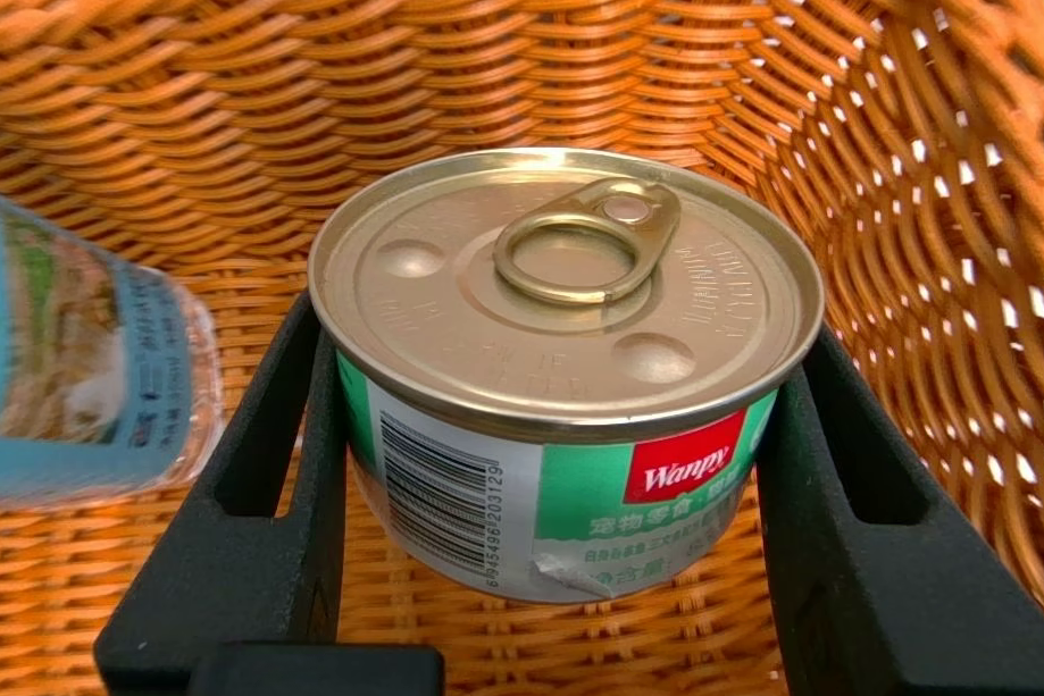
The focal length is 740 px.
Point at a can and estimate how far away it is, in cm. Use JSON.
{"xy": [565, 365], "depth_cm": 9.0}
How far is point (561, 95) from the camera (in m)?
0.18
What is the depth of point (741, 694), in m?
0.17
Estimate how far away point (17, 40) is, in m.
0.15
